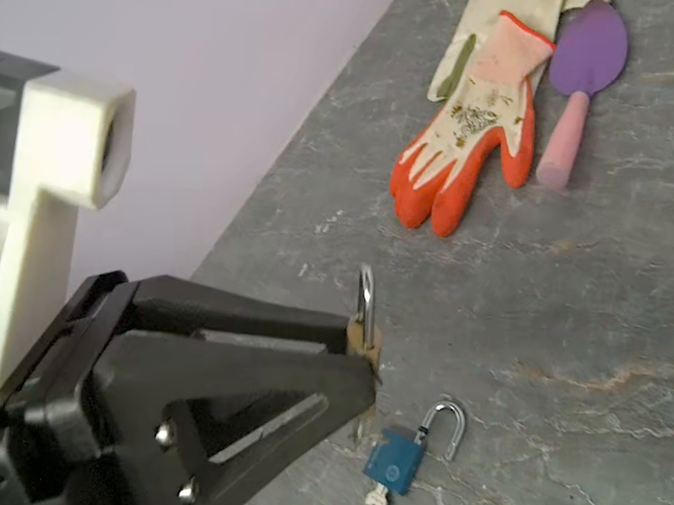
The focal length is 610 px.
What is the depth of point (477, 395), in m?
0.448
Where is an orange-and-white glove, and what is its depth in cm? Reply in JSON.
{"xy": [485, 115], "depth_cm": 57.6}
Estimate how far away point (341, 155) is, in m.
0.694
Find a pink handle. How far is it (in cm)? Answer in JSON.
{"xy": [569, 134], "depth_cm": 50.0}
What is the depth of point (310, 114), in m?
0.773
